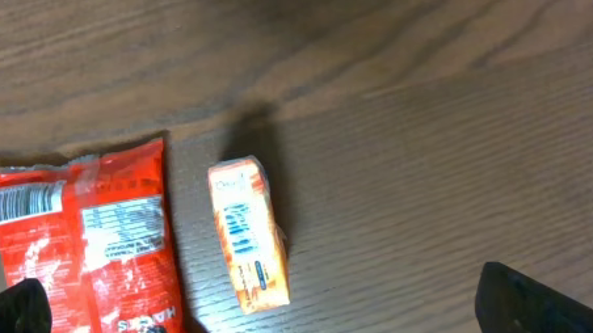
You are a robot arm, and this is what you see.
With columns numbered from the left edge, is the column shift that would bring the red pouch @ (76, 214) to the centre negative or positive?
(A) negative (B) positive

B

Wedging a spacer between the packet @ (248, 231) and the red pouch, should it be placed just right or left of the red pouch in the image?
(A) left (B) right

B

